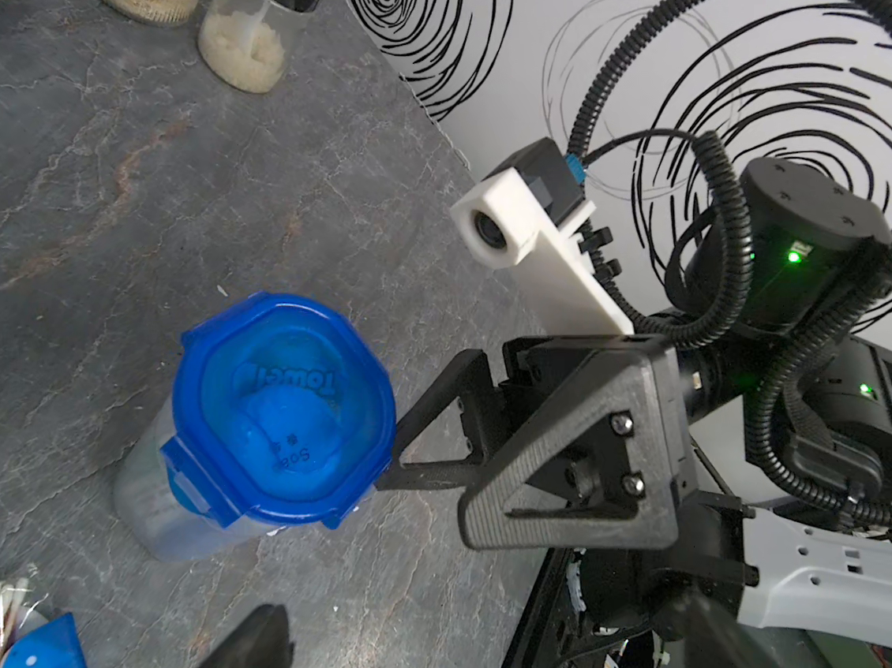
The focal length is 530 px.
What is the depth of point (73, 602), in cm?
24.8
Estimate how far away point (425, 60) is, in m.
0.639
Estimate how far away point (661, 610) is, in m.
0.381
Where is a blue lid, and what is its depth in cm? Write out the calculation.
Location: (279, 447)
Edge pixels: (172, 396), (394, 432)
Apparent span = √((394 − 172)² + (432 − 396)²) = 225 px
Real span ≈ 8.3 cm
Depth = focal length × real span ÷ apparent span = 530 × 8.3 ÷ 225 = 19.6 cm
